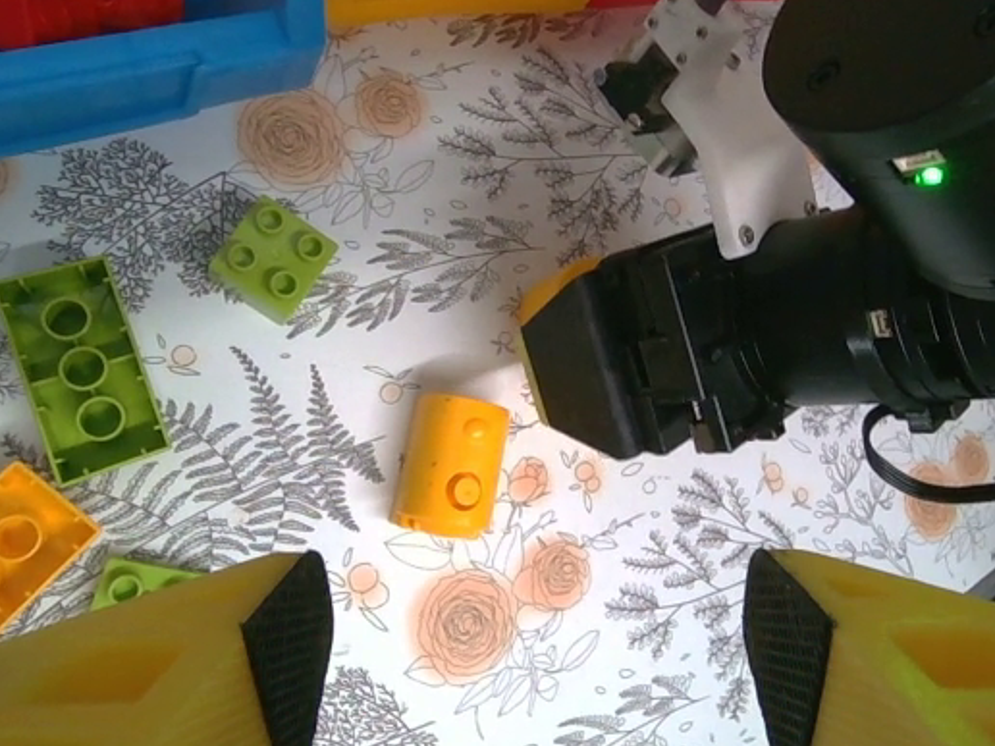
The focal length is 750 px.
If the image were flipped vertically, which would be further left, the small green brick at (274, 257) or the long green brick at (74, 344)? the long green brick
Which way should I push the long green brick at (74, 344) to get it closer to the small green brick at (274, 257): left or right, from the camera's view? right
